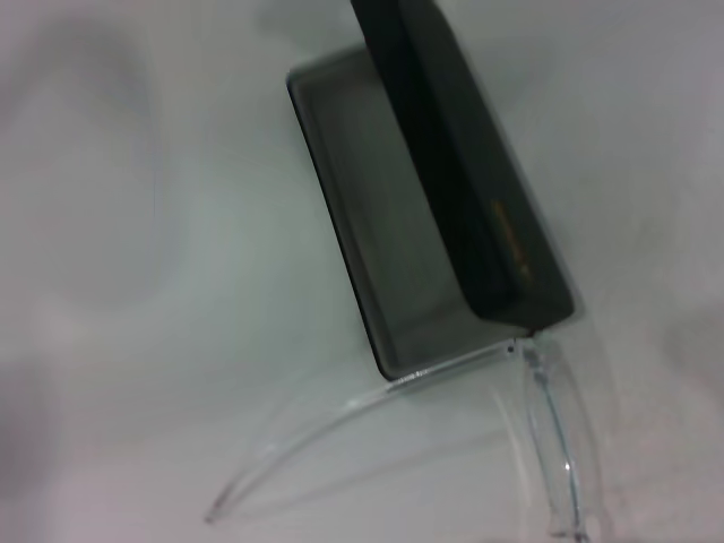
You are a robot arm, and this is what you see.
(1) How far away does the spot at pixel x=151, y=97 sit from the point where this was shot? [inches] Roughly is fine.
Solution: 14 inches
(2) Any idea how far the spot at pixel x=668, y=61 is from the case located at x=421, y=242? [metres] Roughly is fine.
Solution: 0.15 metres
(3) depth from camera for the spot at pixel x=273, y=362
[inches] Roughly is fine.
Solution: 12 inches
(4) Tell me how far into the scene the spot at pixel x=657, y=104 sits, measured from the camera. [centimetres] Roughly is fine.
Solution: 32 centimetres
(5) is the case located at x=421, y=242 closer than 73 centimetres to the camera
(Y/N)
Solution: Y
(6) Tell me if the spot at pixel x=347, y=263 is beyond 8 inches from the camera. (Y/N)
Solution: Y
